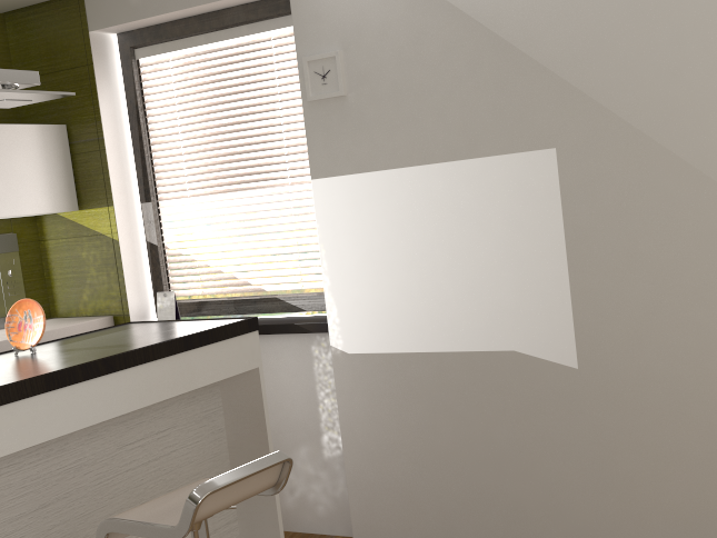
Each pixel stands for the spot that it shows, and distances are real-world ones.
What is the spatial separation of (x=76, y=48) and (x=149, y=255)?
1.07m

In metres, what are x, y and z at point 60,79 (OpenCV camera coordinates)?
(-1.49, -0.95, 5.05)

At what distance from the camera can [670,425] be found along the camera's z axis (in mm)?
3586

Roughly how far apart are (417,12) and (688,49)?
1.06 m

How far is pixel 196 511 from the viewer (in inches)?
100.0

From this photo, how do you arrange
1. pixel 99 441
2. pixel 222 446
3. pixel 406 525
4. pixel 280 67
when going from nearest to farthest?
1. pixel 99 441
2. pixel 222 446
3. pixel 406 525
4. pixel 280 67

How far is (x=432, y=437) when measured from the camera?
4096 mm

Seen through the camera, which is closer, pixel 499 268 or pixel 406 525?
pixel 499 268

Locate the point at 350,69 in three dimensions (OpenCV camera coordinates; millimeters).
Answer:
(-30, -813, 4084)

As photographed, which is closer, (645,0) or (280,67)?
(645,0)

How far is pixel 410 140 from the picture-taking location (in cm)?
398

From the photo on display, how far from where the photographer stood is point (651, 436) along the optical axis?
3.63 m

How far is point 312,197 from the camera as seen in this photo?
4.60m

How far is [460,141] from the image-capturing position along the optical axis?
388 cm

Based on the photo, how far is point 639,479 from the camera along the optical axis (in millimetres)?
3668

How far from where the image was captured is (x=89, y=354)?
10.9ft

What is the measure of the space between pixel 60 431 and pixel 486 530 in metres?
1.87

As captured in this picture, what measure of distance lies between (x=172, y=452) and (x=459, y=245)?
4.50ft

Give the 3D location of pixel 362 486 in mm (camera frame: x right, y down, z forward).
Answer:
(20, 958, 4305)

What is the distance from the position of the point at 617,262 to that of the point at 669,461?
77 centimetres

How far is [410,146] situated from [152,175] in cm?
166

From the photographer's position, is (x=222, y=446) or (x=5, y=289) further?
(x=5, y=289)

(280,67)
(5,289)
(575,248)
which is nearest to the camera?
(575,248)
